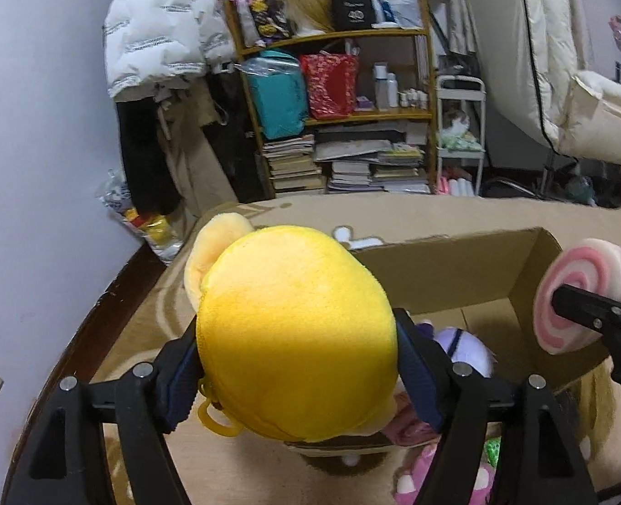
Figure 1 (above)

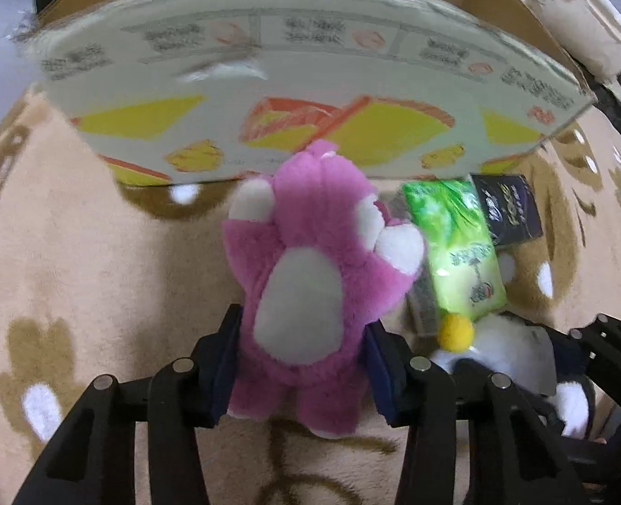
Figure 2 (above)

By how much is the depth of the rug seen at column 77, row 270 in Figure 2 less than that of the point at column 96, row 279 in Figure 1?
77.7 centimeters

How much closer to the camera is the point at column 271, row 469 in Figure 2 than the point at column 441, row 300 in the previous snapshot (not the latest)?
16.0 centimeters

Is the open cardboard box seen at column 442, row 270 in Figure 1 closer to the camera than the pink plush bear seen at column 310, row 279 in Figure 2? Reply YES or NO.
NO

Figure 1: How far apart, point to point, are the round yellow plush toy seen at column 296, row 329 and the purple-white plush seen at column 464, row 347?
approx. 18.6 centimeters

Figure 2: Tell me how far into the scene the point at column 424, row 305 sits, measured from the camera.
approx. 12.1 centimeters

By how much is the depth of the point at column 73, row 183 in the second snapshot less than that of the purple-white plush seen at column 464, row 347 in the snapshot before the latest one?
7.1 centimeters

